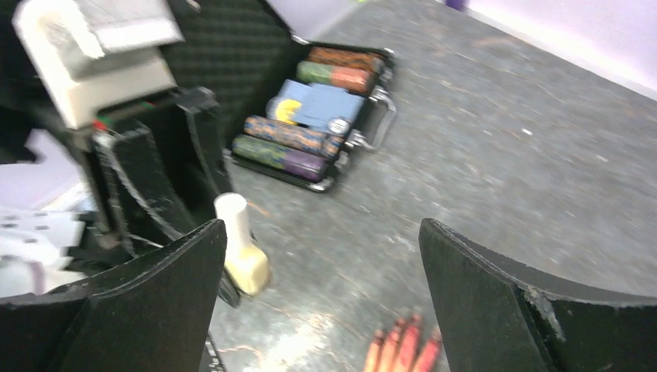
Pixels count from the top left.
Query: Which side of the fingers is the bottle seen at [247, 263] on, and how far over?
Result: Approximately 4.5 cm to the left.
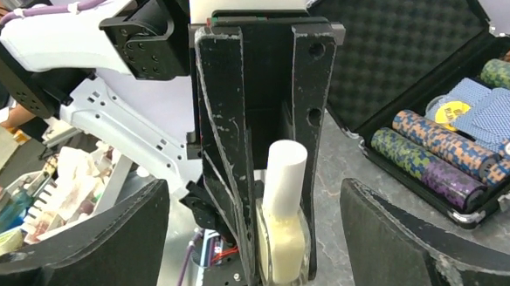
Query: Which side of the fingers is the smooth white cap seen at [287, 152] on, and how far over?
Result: Approximately 1.3 cm to the right.
